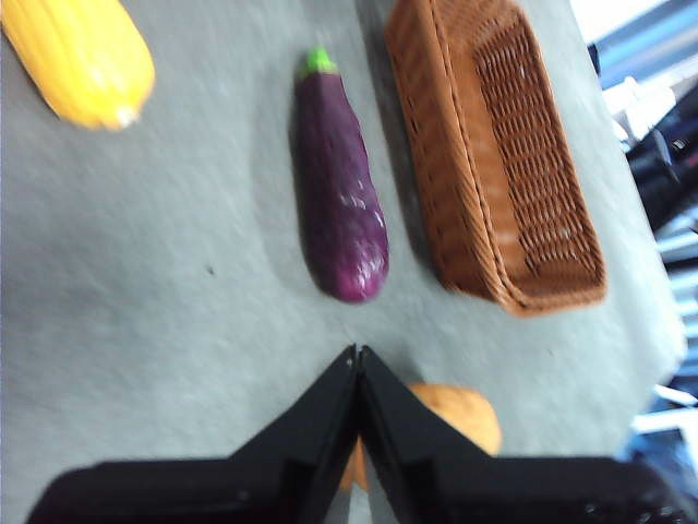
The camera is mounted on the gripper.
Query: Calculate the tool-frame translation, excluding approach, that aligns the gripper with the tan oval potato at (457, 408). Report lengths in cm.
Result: 5.1 cm right / 8.8 cm down
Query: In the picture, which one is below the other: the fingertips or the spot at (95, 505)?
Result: the spot at (95, 505)
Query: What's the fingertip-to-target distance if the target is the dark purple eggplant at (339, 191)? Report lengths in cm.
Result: approximately 15.2 cm
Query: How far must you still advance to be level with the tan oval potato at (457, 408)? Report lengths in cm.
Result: approximately 9.7 cm
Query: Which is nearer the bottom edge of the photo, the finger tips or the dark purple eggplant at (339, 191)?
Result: the finger tips
